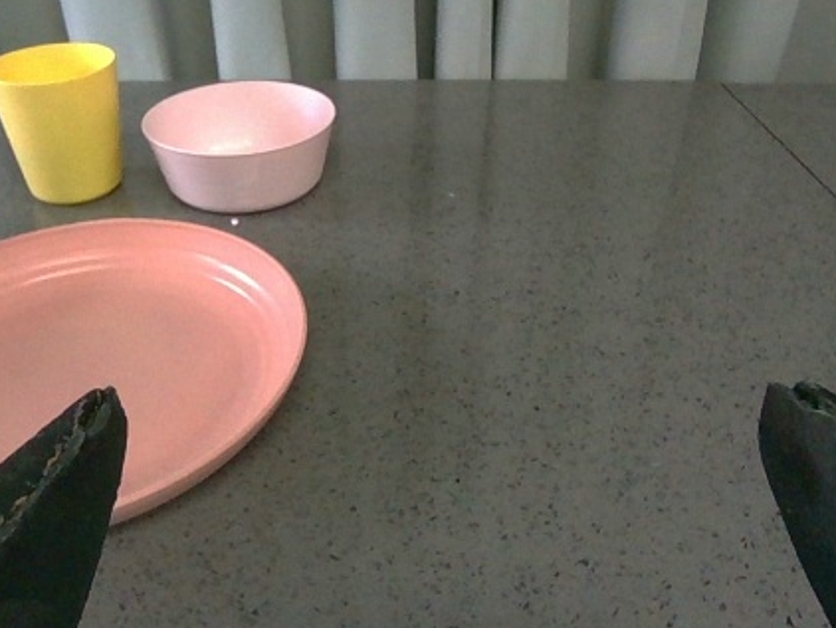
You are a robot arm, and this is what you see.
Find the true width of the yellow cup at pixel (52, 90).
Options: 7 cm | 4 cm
7 cm
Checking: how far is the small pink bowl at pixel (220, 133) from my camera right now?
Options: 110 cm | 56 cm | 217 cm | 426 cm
56 cm
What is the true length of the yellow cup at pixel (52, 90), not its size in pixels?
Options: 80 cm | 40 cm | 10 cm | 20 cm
10 cm
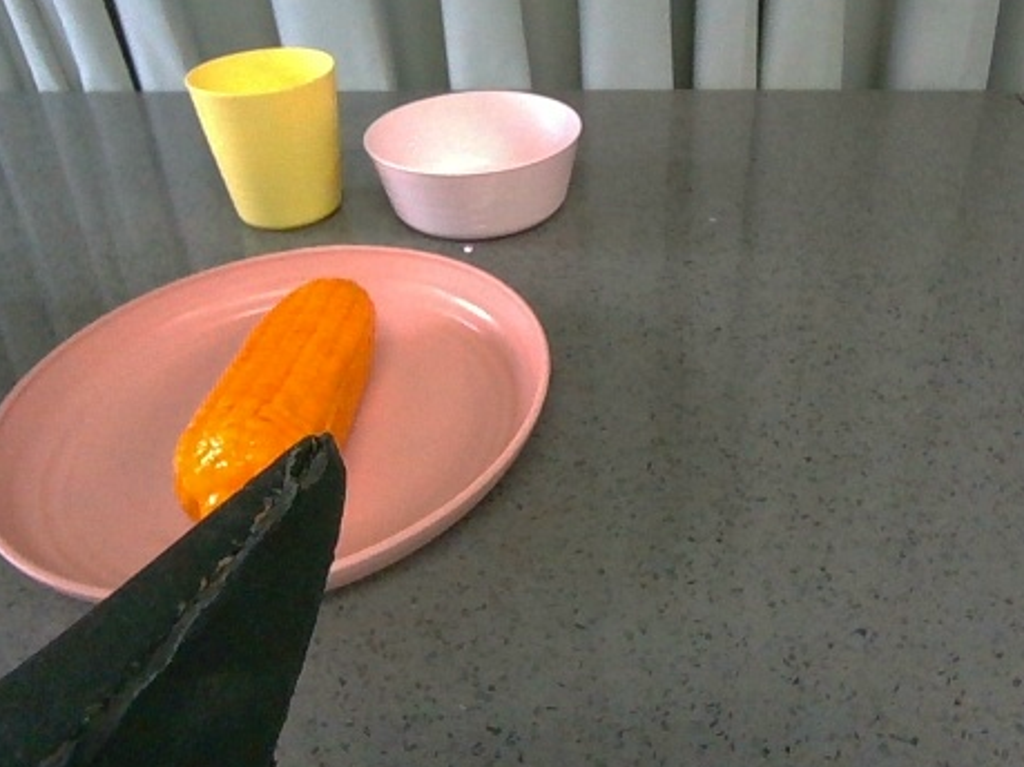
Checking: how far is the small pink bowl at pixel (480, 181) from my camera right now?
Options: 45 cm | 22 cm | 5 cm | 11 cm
45 cm
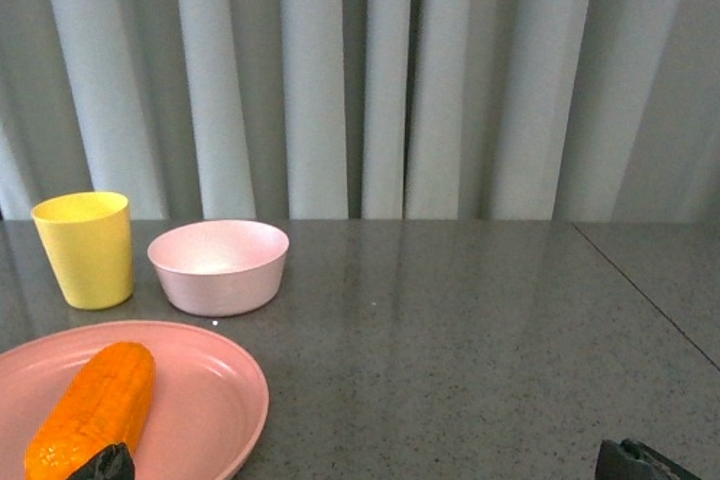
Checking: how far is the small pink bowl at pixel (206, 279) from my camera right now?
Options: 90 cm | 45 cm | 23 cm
45 cm
